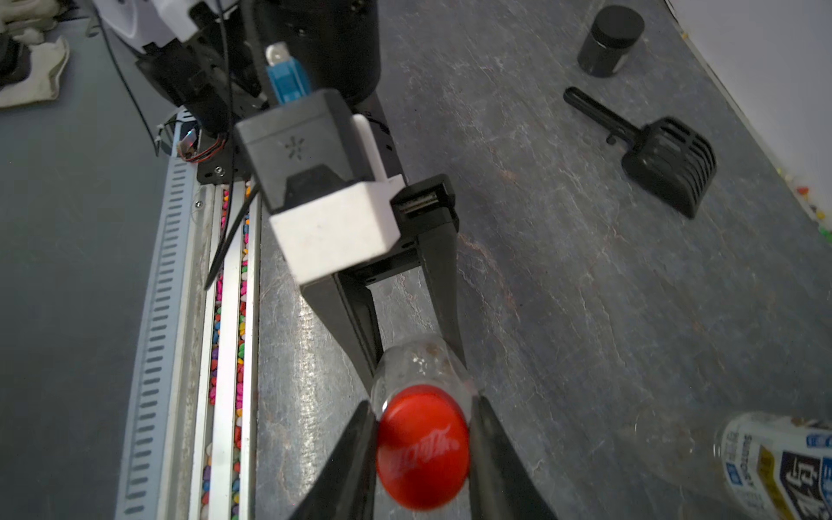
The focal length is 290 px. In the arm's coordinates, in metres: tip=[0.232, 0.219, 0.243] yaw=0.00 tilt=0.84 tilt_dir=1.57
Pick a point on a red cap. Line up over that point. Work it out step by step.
Red cap: at (422, 455)
Where the gripper would land: (420, 419)
Gap right in the picture ≈ 0.001 m
Gap up in the picture ≈ -0.009 m
Picture right, in the arm's axes = (cos(yaw), sin(yaw)) = (cos(0.00), sin(0.00)) = (1.000, 0.000)
Picture up, in the arm's axes = (-sin(yaw), cos(yaw)) = (0.000, 1.000)
Move = gap right × picture right + gap up × picture up = 0.001 × (1.000, 0.000) + (-0.009) × (0.000, 1.000) = (0.001, -0.009) m
Target = tip + move = (0.232, 0.219) + (0.001, -0.009) = (0.233, 0.210) m
Length of the move = √(0.001² + (-0.009)²) = 0.009 m
Lined up to begin with (within 0.02 m)? 0.009 < 0.02, so yes
